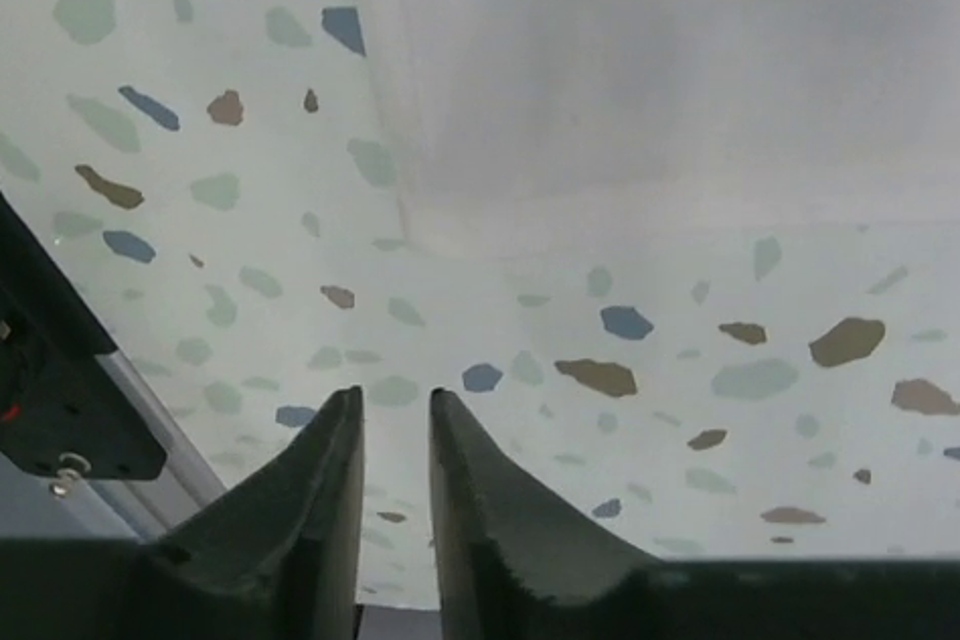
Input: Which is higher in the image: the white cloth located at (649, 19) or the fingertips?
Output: The white cloth located at (649, 19) is higher in the image.
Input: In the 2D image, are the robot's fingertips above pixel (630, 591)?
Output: Yes.
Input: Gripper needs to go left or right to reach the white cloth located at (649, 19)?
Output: From what I can see, right.
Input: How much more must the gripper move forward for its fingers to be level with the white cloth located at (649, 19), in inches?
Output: It's 2.5 in.
